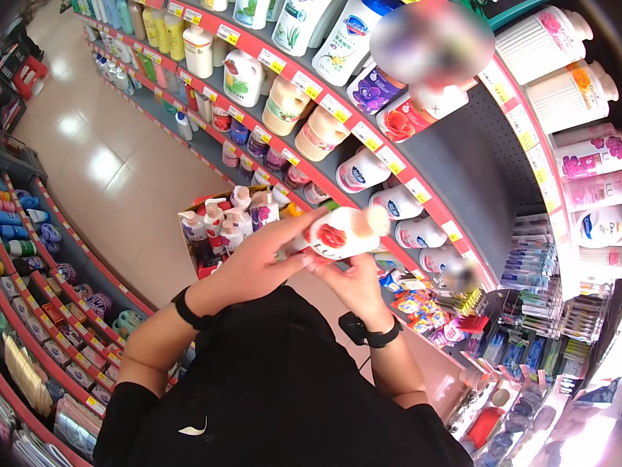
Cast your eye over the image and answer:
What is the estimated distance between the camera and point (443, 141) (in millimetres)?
465

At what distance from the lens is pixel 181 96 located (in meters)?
0.78

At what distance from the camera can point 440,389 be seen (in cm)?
202.4

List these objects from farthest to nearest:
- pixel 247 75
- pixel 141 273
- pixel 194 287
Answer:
pixel 141 273, pixel 247 75, pixel 194 287

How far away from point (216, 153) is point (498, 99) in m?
1.26

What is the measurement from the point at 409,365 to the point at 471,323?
1.40 meters

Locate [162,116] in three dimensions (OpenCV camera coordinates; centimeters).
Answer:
(-85.1, -67.9, 105.8)

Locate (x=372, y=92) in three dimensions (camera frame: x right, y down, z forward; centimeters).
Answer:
(10.6, -24.1, 34.8)

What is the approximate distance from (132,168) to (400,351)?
1642mm

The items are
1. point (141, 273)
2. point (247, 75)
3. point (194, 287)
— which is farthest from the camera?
point (141, 273)

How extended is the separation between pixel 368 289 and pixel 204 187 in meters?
1.15

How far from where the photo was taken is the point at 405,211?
0.62 meters

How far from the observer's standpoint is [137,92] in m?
1.01

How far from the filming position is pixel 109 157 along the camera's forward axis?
111.6cm

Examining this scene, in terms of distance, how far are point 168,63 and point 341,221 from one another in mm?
841

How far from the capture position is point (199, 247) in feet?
2.43

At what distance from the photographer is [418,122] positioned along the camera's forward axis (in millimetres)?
346

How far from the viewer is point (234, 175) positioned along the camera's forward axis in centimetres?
122.9

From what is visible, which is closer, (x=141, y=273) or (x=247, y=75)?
(x=247, y=75)

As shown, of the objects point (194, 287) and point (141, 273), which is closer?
point (194, 287)

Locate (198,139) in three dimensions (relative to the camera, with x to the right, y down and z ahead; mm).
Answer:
(-618, -523, 1147)

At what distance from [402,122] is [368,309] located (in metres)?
0.32
